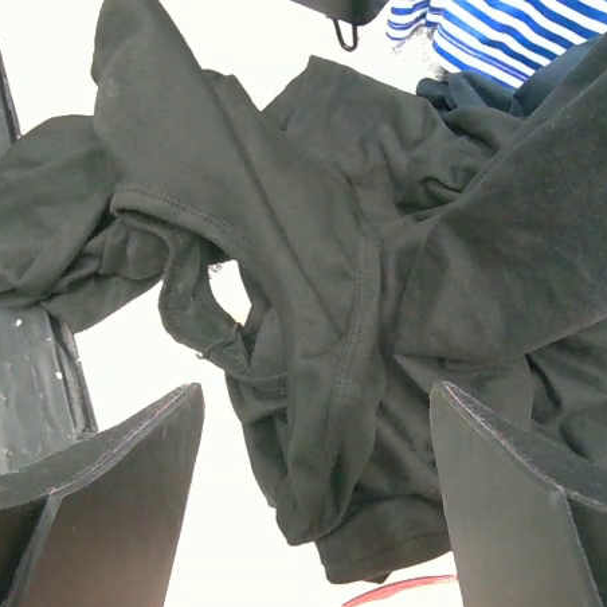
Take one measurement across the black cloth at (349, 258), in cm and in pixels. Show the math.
Actual span ≈ 33.3 cm
Opposite edges: (349, 70), (349, 580)
Apparent span = 580 - 70 = 510 px
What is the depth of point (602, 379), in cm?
27.9
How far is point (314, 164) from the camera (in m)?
0.321
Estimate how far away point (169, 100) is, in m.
0.293
